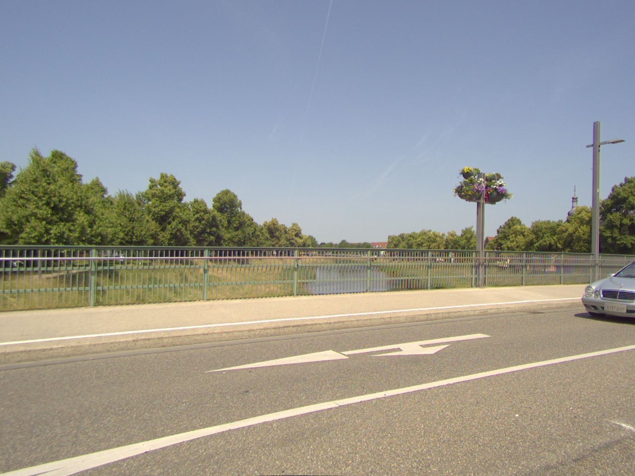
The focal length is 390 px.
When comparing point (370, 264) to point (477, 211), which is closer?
point (370, 264)

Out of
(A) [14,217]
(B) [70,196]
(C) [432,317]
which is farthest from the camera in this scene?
(B) [70,196]

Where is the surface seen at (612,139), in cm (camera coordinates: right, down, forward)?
(1284, -412, 1767)

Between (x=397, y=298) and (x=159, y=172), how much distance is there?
71551mm

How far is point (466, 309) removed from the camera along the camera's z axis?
942 cm

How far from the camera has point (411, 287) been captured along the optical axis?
12687 millimetres

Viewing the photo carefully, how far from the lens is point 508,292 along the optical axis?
12286mm

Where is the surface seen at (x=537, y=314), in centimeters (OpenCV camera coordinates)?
(501, 168, 913)

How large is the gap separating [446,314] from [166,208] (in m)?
62.8

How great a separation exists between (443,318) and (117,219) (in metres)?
43.6

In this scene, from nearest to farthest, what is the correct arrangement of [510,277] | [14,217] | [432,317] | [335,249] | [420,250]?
1. [432,317]
2. [335,249]
3. [420,250]
4. [510,277]
5. [14,217]

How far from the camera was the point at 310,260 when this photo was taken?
36.2 feet

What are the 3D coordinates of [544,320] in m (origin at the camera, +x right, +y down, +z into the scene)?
(4.82, 1.69, 8.53)

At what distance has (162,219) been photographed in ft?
216

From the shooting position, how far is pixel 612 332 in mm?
7242

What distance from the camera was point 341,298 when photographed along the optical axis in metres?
10.1

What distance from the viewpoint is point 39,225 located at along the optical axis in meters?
23.7

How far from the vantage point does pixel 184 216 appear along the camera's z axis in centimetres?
6731

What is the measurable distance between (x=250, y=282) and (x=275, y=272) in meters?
0.75

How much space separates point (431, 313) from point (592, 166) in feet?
46.7

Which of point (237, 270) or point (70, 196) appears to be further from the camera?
point (70, 196)

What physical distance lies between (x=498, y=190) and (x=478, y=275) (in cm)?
305
